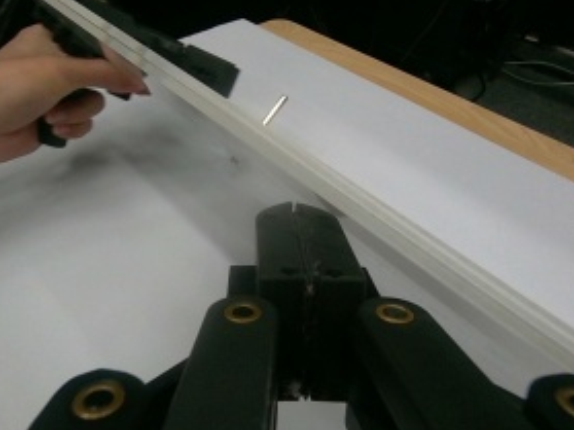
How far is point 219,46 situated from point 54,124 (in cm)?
30.0

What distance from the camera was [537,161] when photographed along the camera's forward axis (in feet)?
1.49

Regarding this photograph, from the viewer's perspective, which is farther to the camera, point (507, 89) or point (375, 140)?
point (507, 89)

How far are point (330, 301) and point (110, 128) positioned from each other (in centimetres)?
39.9

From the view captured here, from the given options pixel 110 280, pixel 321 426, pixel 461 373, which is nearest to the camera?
pixel 461 373

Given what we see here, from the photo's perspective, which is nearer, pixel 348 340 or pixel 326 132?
pixel 348 340

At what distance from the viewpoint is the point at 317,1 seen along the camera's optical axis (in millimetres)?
1623

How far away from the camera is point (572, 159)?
1.506 ft

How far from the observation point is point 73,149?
396 millimetres

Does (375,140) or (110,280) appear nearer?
(110,280)

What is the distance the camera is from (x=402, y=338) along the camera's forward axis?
67 millimetres

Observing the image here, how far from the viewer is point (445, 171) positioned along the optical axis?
0.40m

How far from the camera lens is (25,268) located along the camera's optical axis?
0.30 meters

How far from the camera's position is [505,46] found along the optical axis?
5.661 ft

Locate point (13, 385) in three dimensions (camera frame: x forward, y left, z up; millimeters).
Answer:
(241, 157, -98)

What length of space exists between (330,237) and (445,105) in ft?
1.55

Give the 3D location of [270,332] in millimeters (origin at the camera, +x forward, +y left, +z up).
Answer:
(67, 3, -18)

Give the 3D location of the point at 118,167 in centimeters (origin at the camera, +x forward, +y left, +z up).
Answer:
(38.1, 14.8, 4.1)

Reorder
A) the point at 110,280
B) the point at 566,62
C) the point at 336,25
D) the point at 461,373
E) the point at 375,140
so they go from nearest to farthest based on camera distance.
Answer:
the point at 461,373 < the point at 110,280 < the point at 375,140 < the point at 336,25 < the point at 566,62

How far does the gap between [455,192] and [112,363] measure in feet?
0.97

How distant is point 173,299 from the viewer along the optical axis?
0.29 meters

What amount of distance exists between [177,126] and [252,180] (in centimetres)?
10.7

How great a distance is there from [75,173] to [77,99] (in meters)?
0.08
